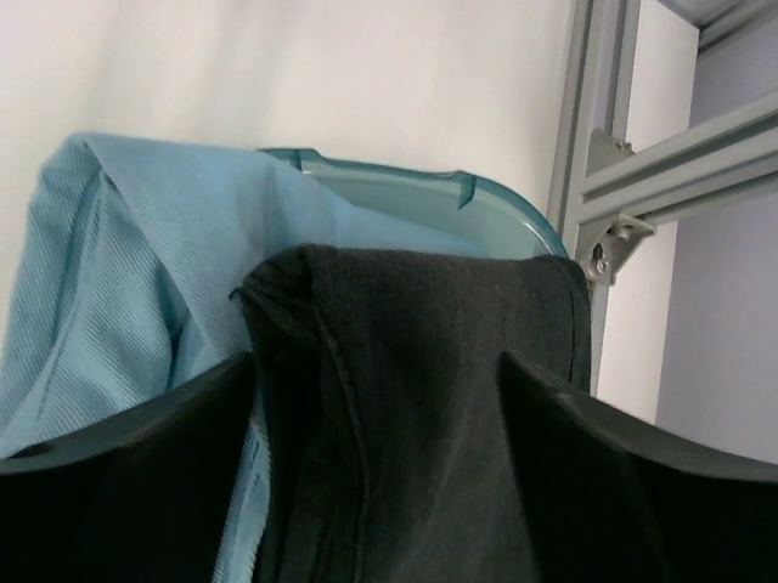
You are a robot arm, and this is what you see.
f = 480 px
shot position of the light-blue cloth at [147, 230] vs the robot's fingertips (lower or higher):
higher
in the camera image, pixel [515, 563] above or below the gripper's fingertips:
below
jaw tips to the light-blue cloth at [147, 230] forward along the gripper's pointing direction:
35 mm
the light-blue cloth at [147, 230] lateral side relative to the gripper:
left
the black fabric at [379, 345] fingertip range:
8 mm
